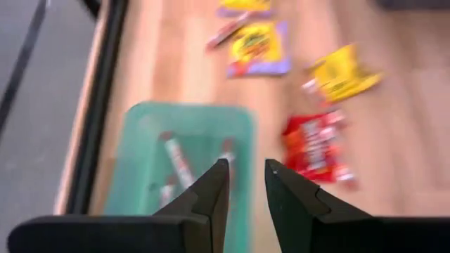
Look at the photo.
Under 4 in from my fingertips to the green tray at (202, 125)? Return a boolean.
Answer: False
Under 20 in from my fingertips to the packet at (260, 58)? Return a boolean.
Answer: True
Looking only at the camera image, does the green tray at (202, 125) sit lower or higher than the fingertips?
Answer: Higher
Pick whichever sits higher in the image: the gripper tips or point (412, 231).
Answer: The gripper tips
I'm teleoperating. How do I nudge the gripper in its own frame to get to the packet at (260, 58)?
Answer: Right: 1.3 in, up: 1.5 in and forward: 8.9 in
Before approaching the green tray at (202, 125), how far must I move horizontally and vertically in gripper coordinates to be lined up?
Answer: Left: 1.5 in and down: 1.1 in
